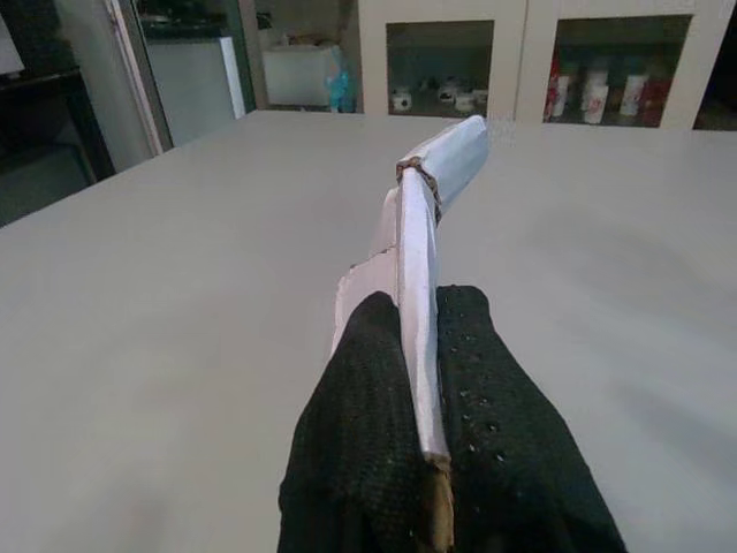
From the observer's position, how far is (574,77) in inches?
39.63

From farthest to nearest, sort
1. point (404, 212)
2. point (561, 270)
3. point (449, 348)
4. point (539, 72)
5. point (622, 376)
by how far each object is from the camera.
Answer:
1. point (539, 72)
2. point (561, 270)
3. point (622, 376)
4. point (404, 212)
5. point (449, 348)

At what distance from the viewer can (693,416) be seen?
205mm

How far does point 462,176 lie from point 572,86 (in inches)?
42.04

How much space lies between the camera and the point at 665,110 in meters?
0.923

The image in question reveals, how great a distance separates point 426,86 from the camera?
42.82 inches

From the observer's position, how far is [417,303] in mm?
77

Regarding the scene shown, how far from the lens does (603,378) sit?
22.8cm

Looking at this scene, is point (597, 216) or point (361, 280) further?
point (597, 216)

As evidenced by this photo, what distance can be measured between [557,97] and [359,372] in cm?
111.2

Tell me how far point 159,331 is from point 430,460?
26.7 centimetres

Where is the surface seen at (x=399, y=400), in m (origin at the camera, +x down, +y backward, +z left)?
(0.017, -0.064, -0.004)

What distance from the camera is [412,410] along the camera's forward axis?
64 millimetres

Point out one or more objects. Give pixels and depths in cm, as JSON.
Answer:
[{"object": "trash", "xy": [422, 249], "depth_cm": 8.4}]

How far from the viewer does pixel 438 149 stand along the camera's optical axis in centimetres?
10.4

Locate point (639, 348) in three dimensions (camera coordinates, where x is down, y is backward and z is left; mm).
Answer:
(39, -244, -139)

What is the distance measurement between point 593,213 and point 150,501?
1.187ft

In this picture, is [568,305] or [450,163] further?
[568,305]
